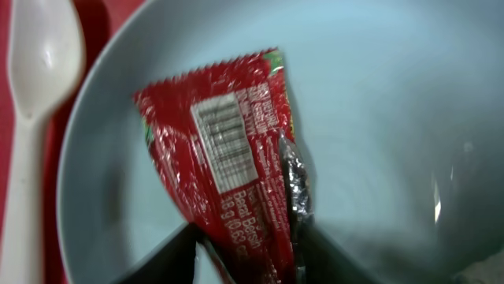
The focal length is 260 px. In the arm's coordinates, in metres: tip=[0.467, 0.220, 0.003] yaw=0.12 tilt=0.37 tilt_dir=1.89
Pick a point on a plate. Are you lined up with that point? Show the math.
Plate: at (394, 62)
Spot straight below the gripper: (249, 235)
Offset right in the picture ≈ 0.050 m
Offset up in the picture ≈ 0.062 m
Picture right, in the arm's axes = (cos(yaw), sin(yaw)) = (cos(0.12), sin(0.12)) = (0.993, 0.120)
Picture up, in the arm's axes = (-sin(yaw), cos(yaw)) = (-0.120, 0.993)
Move = offset right × picture right + offset up × picture up = 0.050 × (0.993, 0.120) + 0.062 × (-0.120, 0.993) = (0.042, 0.068) m
Target = tip + move = (0.467, 0.220) + (0.042, 0.068) = (0.509, 0.288) m
Length of the move = √(0.042² + 0.068²) = 0.080 m
Lined up (within 0.02 m)? 0.080 ≥ 0.02, so no
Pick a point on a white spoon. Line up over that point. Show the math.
White spoon: at (46, 44)
Spot straight below the gripper: (249, 235)
Offset right in the picture ≈ -0.081 m
Offset up in the picture ≈ 0.072 m
Picture right, in the arm's axes = (cos(yaw), sin(yaw)) = (cos(0.12), sin(0.12)) = (0.993, 0.120)
Picture up, in the arm's axes = (-sin(yaw), cos(yaw)) = (-0.120, 0.993)
Move = offset right × picture right + offset up × picture up = -0.081 × (0.993, 0.120) + 0.072 × (-0.120, 0.993) = (-0.089, 0.062) m
Target = tip + move = (0.467, 0.220) + (-0.089, 0.062) = (0.378, 0.282) m
Length of the move = √((-0.089)² + 0.062²) = 0.108 m
Already lined up (within 0.02 m)? 0.108 ≥ 0.02, so no
